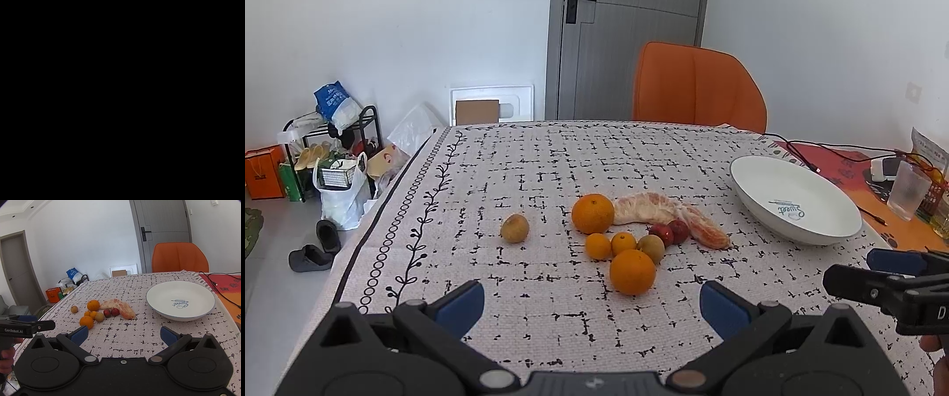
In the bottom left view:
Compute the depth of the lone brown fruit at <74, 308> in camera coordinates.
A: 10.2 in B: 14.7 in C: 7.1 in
B
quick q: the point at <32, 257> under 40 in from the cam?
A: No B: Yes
A
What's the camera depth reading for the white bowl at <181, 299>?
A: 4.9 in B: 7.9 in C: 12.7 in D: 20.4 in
C
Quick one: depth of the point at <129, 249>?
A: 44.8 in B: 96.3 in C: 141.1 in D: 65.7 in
D
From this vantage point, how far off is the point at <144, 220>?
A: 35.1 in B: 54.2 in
B
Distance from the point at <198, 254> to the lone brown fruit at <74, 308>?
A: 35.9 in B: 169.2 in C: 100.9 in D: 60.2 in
A
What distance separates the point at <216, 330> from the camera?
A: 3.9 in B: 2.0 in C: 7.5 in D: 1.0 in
C
